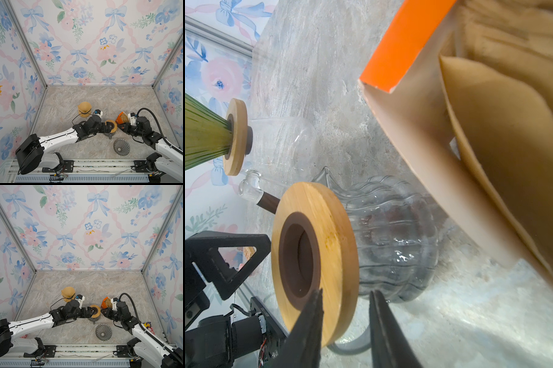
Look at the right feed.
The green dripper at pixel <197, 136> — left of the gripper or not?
Yep.
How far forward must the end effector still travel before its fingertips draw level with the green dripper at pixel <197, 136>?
0.174 m.
